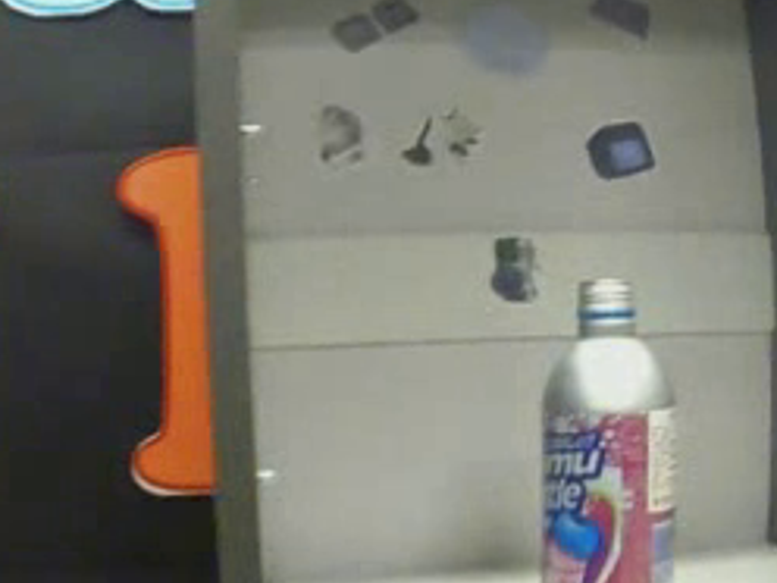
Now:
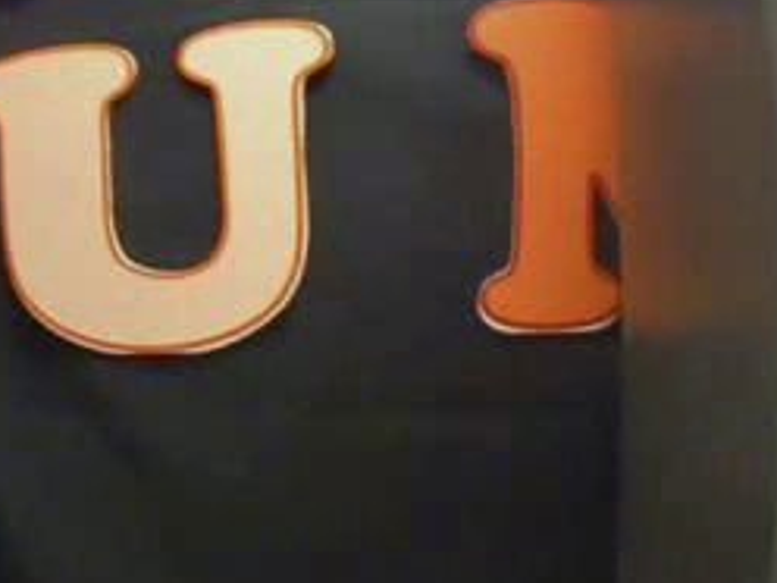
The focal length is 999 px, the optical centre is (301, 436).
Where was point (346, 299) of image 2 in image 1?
[8, 461]
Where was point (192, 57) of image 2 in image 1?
out of view
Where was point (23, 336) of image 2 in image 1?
out of view
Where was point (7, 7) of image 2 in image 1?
out of view
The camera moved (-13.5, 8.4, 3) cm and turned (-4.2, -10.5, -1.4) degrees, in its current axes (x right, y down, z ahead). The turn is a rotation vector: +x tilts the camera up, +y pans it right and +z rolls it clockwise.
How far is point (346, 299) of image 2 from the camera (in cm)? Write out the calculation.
Same point in image 1: (8, 461)
Lens distortion: too large to triangulate
Depth ≈ 82.2 cm
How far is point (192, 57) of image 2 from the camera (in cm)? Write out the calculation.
Same point in image 1: out of view, so can't triangulate
Depth ≈ 80.1 cm
